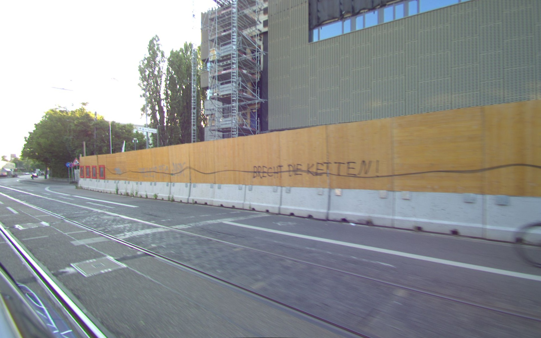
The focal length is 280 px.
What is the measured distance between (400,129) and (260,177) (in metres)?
5.42

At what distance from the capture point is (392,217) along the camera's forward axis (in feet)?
25.3

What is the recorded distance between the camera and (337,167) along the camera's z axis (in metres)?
8.88

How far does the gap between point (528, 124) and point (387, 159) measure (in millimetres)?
2978

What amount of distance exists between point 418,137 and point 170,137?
45617mm

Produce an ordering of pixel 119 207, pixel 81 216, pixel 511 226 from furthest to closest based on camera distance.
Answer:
pixel 119 207 → pixel 81 216 → pixel 511 226

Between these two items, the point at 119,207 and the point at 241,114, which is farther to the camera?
the point at 241,114

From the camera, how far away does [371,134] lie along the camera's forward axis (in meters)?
8.16

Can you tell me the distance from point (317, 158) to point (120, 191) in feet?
55.0

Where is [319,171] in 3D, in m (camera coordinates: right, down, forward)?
(1.76, 0.10, 9.27)

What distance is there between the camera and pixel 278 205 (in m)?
10.4

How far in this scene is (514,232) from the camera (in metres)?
6.02

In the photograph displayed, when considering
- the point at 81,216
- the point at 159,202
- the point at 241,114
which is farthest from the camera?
the point at 241,114

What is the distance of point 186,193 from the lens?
47.5ft

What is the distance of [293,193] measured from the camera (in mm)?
10011

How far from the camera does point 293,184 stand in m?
10.0

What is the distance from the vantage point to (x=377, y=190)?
26.7 ft

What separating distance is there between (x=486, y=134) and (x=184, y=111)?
5079 centimetres

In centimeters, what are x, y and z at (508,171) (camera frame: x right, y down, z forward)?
(535, 6, 622)

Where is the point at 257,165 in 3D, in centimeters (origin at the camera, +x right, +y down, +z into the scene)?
(-34, -12, 1122)

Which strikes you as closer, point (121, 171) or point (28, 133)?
point (121, 171)

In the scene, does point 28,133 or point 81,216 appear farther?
point 28,133

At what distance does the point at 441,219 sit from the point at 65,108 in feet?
189
